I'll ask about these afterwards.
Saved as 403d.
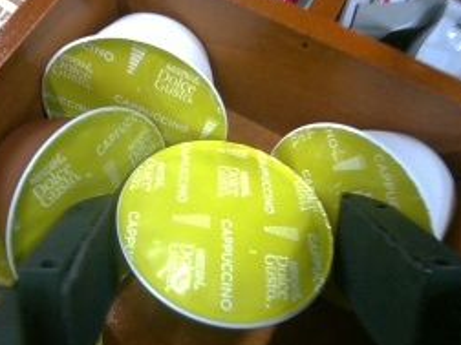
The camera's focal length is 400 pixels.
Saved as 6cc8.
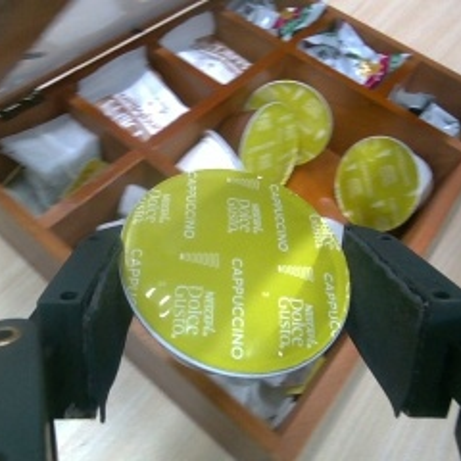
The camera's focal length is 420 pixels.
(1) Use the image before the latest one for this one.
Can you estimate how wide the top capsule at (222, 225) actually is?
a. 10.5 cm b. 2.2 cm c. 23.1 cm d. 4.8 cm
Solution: d
